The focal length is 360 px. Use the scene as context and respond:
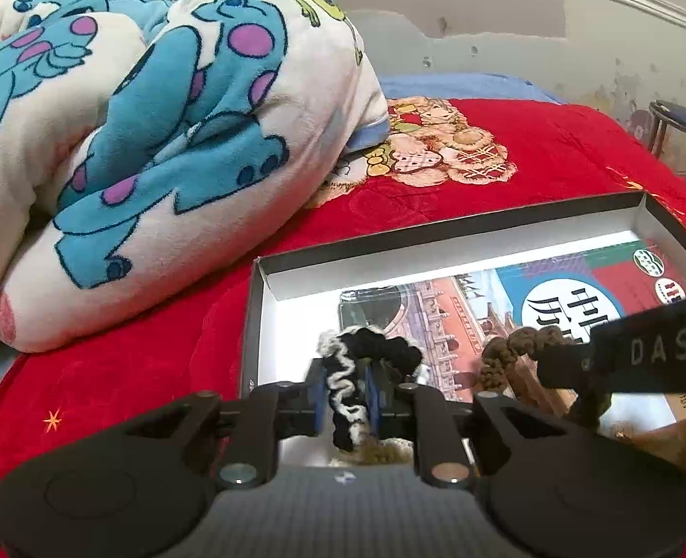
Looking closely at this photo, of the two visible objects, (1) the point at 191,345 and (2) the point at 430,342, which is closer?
(2) the point at 430,342

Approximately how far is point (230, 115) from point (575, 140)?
0.423 metres

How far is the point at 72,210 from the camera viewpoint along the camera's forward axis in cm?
23.2

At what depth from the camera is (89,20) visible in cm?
22.0

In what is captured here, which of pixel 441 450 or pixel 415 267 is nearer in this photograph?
pixel 441 450

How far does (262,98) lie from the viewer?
0.223 meters

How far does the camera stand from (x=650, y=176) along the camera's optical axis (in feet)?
1.025

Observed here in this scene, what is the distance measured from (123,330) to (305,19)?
0.297m

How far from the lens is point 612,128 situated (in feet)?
1.393

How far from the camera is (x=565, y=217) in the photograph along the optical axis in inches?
9.02

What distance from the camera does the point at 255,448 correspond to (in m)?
0.068

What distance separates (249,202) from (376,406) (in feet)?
0.621

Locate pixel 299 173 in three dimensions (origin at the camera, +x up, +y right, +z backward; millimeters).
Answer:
(81, -33, -272)

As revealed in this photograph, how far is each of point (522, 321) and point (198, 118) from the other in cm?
25.0

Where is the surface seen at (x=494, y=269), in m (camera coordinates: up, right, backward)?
(0.006, 0.102, -0.229)

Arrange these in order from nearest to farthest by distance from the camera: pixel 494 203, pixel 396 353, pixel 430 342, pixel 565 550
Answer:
pixel 565 550, pixel 396 353, pixel 430 342, pixel 494 203

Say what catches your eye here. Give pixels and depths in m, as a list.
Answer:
- red blanket (569, 165): 0.334 m
- shallow box (447, 228): 0.230 m
- bunched white-and-blue cartoon blanket (155, 131): 0.218 m
- black-and-white scrunchie (350, 394): 0.134 m

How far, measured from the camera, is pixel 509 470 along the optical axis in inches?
2.22
